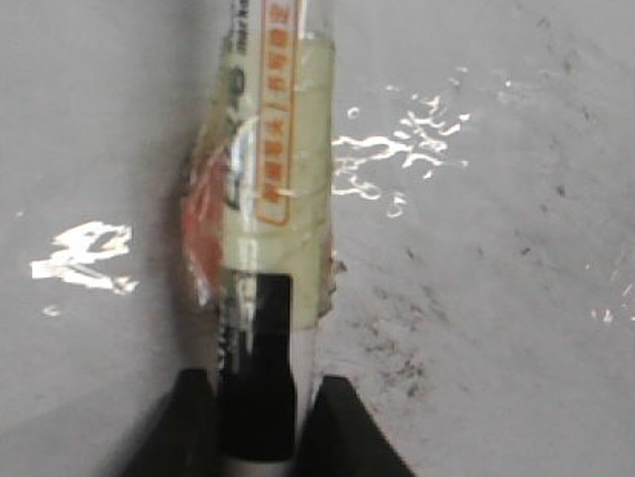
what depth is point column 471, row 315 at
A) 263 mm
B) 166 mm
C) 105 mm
B
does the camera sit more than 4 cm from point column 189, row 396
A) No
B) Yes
B
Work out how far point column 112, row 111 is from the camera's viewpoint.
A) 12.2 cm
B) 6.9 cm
A
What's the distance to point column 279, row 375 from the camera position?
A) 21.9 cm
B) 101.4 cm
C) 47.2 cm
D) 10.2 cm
D
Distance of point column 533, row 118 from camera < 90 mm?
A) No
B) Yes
A
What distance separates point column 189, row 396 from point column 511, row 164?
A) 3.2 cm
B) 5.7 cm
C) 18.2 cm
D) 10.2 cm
D
